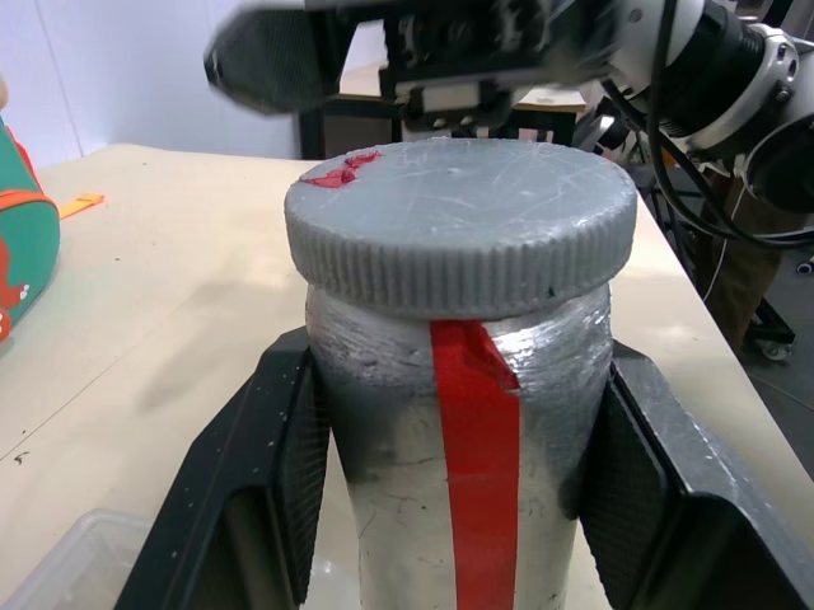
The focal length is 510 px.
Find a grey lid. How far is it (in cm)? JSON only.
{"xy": [481, 229], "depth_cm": 5.9}
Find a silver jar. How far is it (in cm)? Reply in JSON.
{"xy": [506, 235], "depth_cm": 5.7}
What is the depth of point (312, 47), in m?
0.145
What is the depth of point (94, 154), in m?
0.761
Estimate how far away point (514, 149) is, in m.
0.086
